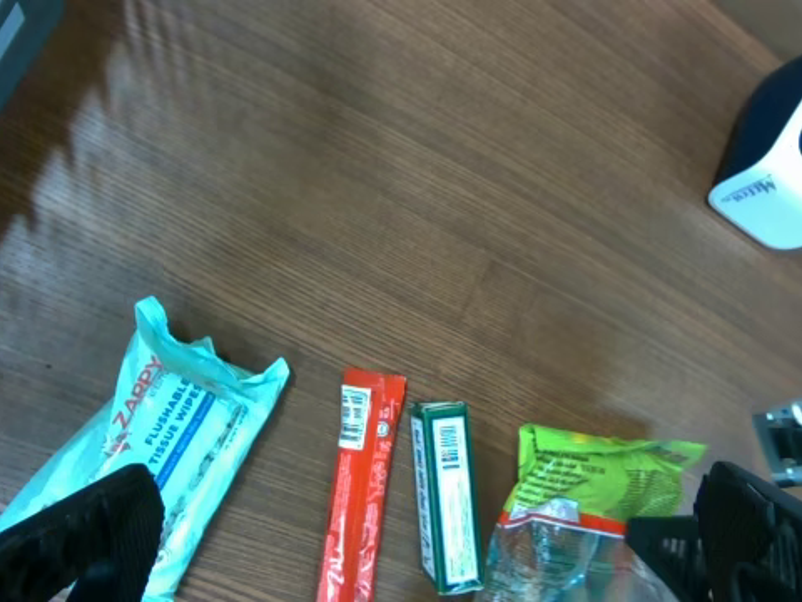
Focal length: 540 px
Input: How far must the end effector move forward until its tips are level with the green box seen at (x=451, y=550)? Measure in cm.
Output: 11.9
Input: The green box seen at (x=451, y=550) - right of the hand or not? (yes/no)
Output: yes
